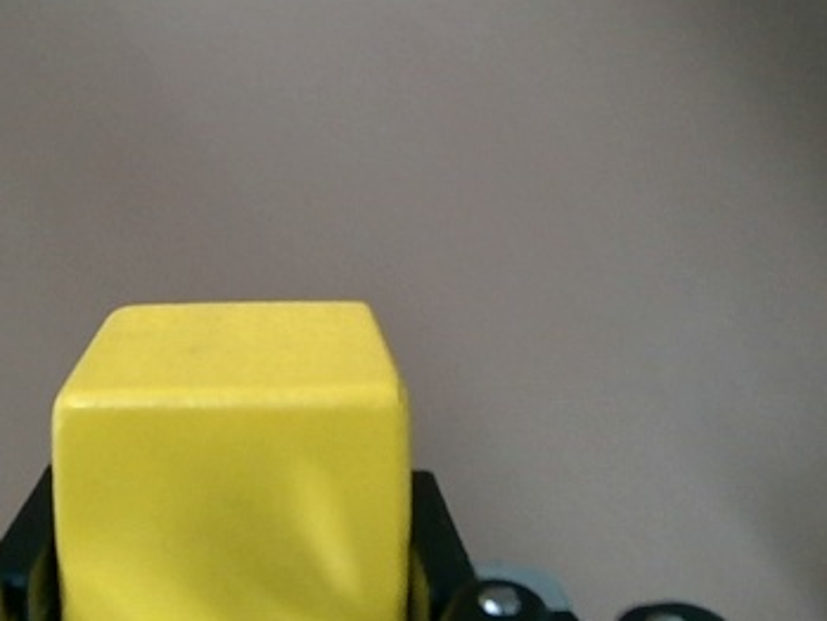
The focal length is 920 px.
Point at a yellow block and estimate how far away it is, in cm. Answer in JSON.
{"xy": [226, 434], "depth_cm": 12.7}
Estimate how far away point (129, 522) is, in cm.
12.7
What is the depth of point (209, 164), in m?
0.552
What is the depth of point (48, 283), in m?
0.566
